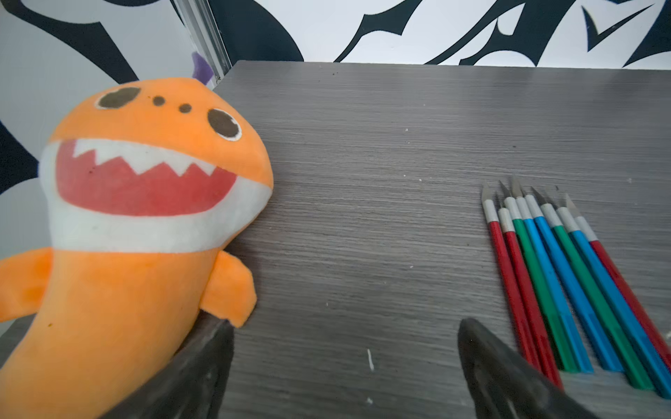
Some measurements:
**How do I reposition the tool tip sideways and up or down so it's aimed at the orange shark plush near column 138, row 203? Report lengths in meters. Positive means right and up.**
[-0.101, +0.035]

**left or right for the carving knives near column 565, row 283**
right

**How far does the arm still need to advance before the fingertips are even with the orange shark plush near column 138, row 203? Report lengths in meters.**
0.042

